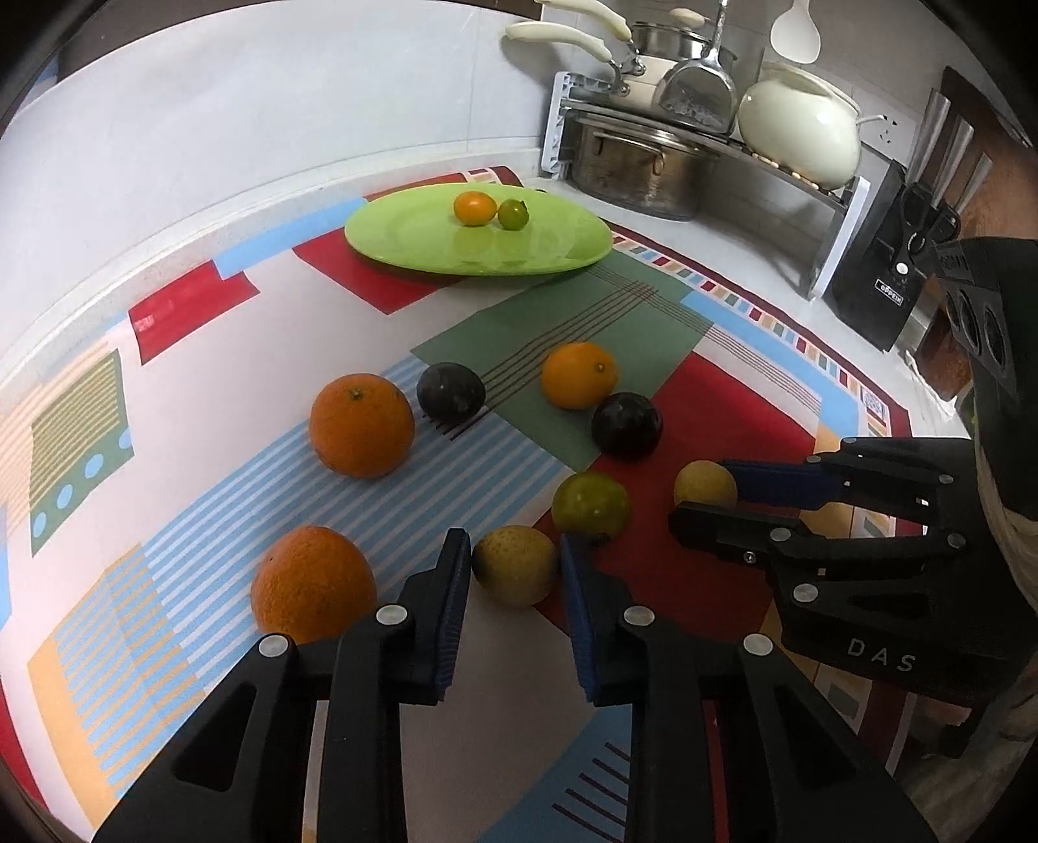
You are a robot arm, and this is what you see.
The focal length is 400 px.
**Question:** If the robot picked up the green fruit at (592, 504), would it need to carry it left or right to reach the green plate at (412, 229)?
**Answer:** Left

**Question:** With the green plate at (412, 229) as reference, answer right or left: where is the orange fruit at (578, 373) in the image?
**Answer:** Right

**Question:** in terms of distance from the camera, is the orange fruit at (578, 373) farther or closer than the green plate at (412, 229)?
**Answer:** Closer

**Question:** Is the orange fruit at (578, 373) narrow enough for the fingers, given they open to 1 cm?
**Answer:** No

